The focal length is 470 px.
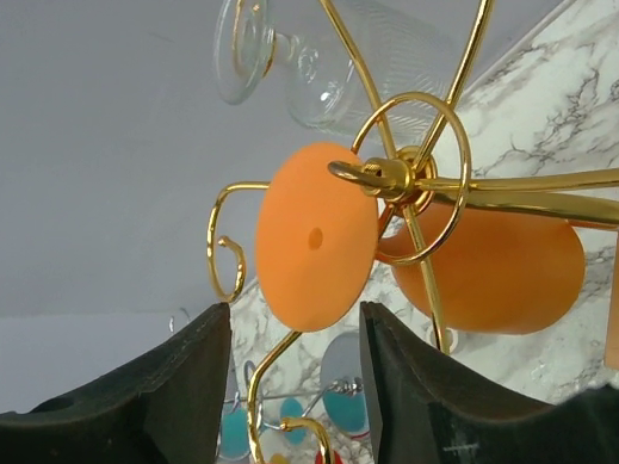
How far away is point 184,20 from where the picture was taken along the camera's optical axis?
0.405 meters

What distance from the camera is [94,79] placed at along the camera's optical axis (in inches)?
17.21

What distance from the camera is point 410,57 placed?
0.228 meters

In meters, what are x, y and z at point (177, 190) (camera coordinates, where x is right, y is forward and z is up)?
(-0.174, 0.620, 0.054)

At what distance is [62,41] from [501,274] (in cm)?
38.9

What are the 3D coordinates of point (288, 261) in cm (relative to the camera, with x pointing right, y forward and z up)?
(-0.9, 19.3, -1.2)

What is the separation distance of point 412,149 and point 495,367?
1.256 ft

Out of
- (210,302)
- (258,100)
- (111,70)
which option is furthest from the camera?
(210,302)

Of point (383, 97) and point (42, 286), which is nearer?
point (383, 97)

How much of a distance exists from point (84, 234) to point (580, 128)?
0.619 m

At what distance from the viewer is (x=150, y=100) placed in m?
0.475

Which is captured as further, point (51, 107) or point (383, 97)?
point (51, 107)

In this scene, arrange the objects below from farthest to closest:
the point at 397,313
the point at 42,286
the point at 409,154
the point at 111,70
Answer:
the point at 42,286, the point at 397,313, the point at 111,70, the point at 409,154

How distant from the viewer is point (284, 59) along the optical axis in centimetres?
21.8

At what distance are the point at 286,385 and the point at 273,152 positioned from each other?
0.410 meters

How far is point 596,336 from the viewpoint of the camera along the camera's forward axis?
39.3 centimetres

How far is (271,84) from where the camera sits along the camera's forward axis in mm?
488

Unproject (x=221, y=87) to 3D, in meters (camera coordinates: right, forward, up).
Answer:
(-0.042, 0.226, 0.069)

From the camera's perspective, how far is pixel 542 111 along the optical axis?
1.495 feet

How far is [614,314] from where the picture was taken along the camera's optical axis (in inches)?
14.41

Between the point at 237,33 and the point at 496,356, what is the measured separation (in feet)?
1.320

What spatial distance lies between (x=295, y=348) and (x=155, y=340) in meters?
0.339
